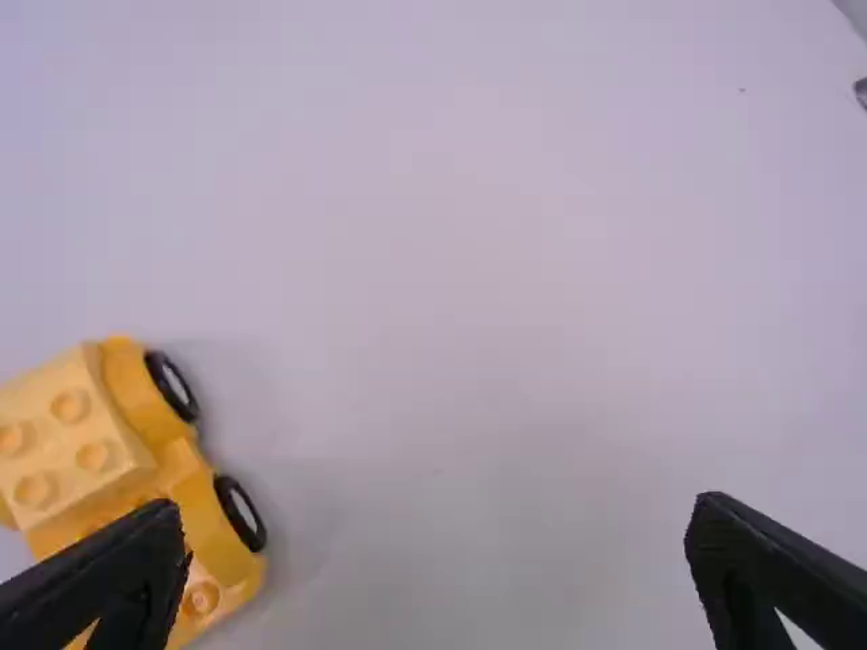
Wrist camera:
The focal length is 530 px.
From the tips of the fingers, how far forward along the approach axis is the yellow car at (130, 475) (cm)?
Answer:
4.7 centimetres
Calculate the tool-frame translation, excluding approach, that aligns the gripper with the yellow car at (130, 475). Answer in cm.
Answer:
left by 8.8 centimetres, then down by 3.1 centimetres
